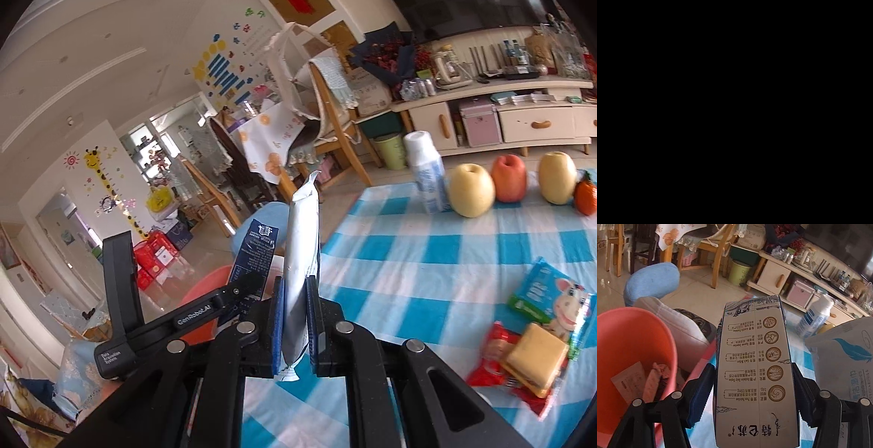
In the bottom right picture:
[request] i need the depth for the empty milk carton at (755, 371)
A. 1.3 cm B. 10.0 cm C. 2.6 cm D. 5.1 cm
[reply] B. 10.0 cm
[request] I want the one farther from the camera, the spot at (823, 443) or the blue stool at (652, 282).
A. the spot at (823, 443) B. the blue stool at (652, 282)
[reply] B. the blue stool at (652, 282)
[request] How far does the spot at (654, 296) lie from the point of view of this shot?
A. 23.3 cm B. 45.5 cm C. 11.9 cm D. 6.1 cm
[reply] B. 45.5 cm
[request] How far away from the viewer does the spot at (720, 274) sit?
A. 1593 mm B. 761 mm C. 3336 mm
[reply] A. 1593 mm
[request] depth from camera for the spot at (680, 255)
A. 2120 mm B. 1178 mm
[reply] B. 1178 mm
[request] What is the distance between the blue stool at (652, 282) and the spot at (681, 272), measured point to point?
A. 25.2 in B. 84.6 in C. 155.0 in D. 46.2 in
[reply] D. 46.2 in
